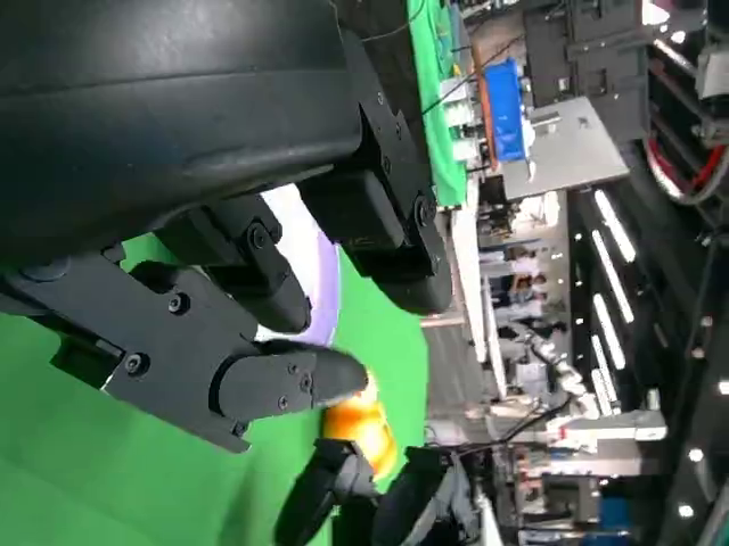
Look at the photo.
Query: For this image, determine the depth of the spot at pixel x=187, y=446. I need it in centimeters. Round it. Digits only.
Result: 22
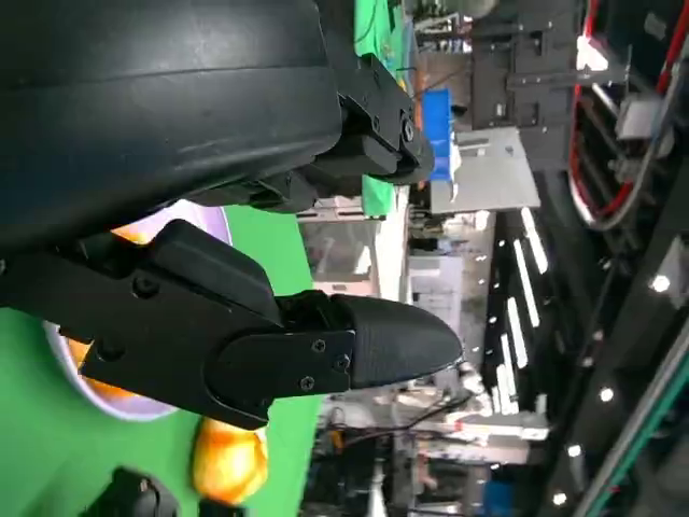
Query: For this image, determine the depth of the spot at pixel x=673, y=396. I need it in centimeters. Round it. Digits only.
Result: 352
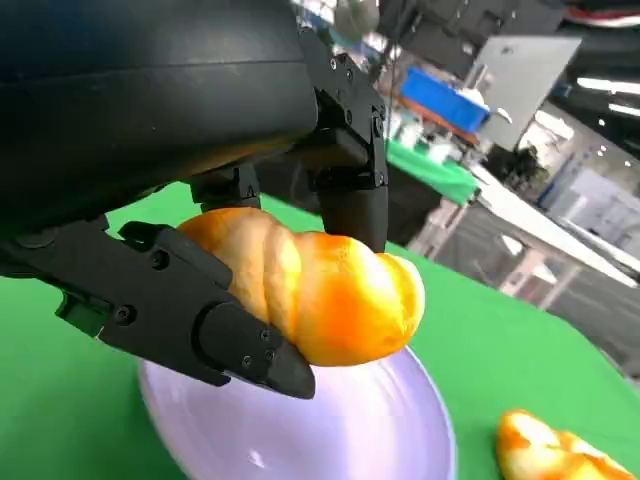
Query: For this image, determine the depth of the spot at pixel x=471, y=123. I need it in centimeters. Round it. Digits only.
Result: 102
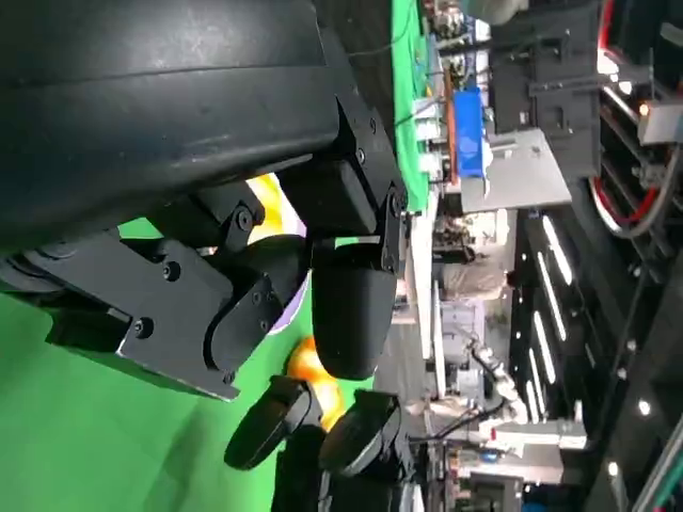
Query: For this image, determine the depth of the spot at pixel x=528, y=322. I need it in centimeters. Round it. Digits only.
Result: 578
